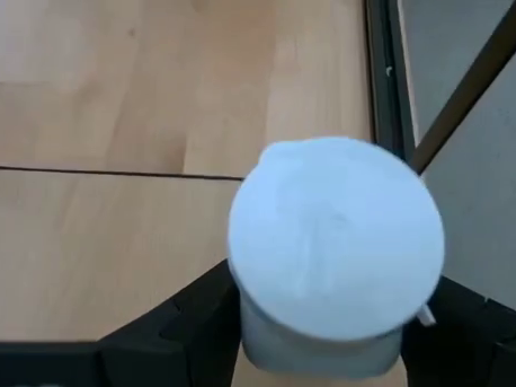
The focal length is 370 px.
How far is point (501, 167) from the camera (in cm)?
114.7
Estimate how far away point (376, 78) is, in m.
0.22
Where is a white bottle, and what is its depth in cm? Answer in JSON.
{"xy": [335, 253], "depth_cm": 7.1}
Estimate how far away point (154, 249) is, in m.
0.15
